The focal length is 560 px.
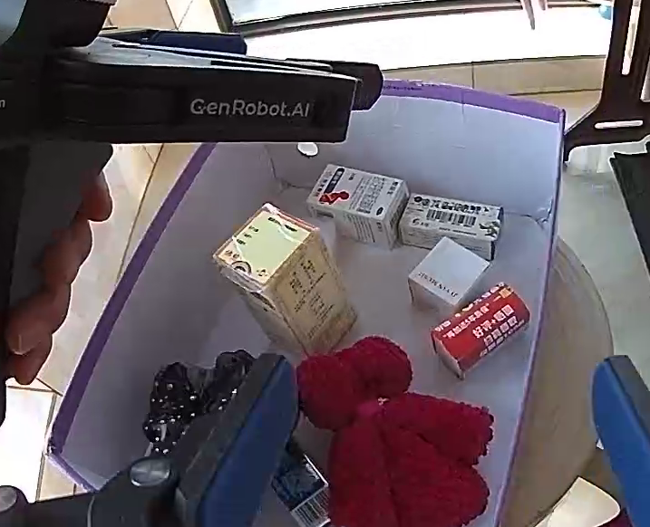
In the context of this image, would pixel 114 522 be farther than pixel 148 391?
No

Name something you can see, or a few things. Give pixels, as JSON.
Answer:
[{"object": "purple-edged white box", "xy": [532, 285]}, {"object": "yellow medicine box", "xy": [285, 278]}, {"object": "dark scrunchie", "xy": [192, 394]}]

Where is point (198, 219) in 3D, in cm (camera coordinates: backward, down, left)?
(-39.6, -3.1, 9.3)

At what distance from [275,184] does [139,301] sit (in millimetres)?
170

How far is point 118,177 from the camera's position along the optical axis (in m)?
1.042

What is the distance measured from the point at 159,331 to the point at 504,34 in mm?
1084

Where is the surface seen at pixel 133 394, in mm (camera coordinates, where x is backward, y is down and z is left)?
(-336, 82, 125)

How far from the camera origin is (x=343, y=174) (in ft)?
1.460

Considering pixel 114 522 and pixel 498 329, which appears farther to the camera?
pixel 498 329

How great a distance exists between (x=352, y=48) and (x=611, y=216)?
0.708 meters

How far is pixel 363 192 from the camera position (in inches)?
16.84

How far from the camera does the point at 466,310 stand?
1.089 ft

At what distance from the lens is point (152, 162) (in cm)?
113.0

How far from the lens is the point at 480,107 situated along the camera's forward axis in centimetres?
35.8

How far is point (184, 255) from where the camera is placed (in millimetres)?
385

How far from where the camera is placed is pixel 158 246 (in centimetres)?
36.6

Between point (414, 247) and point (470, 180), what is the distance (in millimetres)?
66
